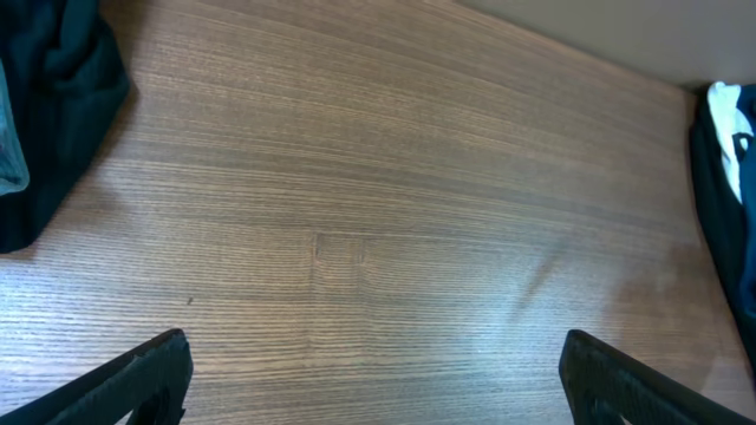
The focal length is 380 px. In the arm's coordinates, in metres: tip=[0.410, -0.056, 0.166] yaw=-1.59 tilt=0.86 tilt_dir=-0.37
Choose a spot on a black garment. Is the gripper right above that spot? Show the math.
Black garment: at (59, 48)
Going straight down, the gripper lands at: (275, 347)
Error right in the picture ~ -0.146 m
Error up in the picture ~ 0.164 m
Picture right, in the arm's axes = (cos(yaw), sin(yaw)) = (cos(-1.59), sin(-1.59)) = (-0.019, -1.000)
Picture up, in the arm's axes = (-sin(yaw), cos(yaw)) = (1.000, -0.019)
Move = error right * picture right + error up * picture up = -0.146 * (-0.019, -1.000) + 0.164 * (1.000, -0.019) = (0.167, 0.143) m
New position = tip + move = (0.410, -0.056) + (0.167, 0.143) = (0.577, 0.087) m
Length of the move = sqrt(0.167**2 + 0.143**2) = 0.220 m
Lined up (within 0.02 m)? 0.220 >= 0.02, so no
